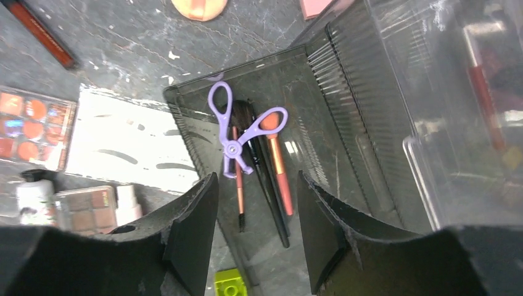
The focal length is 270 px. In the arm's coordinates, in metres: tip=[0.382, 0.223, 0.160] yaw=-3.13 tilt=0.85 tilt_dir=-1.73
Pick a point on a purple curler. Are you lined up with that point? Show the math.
Purple curler: pixel (233, 145)
Spot straight below the gripper: (236, 159)
Error right in the image ≈ -0.003 m
Error up in the image ≈ 0.014 m
Image right, in the arm's axes = (cos(yaw), sin(yaw)) = (cos(-3.13), sin(-3.13)) = (-1.000, -0.012)
Image up, in the arm's axes = (-sin(yaw), cos(yaw)) = (0.012, -1.000)
Move = error right × image right + error up × image up = -0.003 × (-1.000, -0.012) + 0.014 × (0.012, -1.000) = (0.003, -0.014) m
Target = tip + move = (0.382, 0.223) + (0.003, -0.014) = (0.385, 0.209) m
Distance to move = √(0.003² + (-0.014)²) = 0.014 m
Lined up (within 0.02 m)? 0.014 < 0.02, so yes
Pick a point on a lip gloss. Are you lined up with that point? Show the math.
Lip gloss: pixel (60, 52)
Spot straight below the gripper: (236, 159)
Error right in the image ≈ -0.163 m
Error up in the image ≈ 0.103 m
Image right, in the arm's axes = (cos(yaw), sin(yaw)) = (cos(-3.13), sin(-3.13)) = (-1.000, -0.012)
Image up, in the arm's axes = (-sin(yaw), cos(yaw)) = (0.012, -1.000)
Move = error right × image right + error up × image up = -0.163 × (-1.000, -0.012) + 0.103 × (0.012, -1.000) = (0.164, -0.101) m
Target = tip + move = (0.382, 0.223) + (0.164, -0.101) = (0.546, 0.122) m
Distance to move = √(0.164² + (-0.101)²) = 0.193 m
Lined up (within 0.02 m)? 0.193 ≥ 0.02, so no
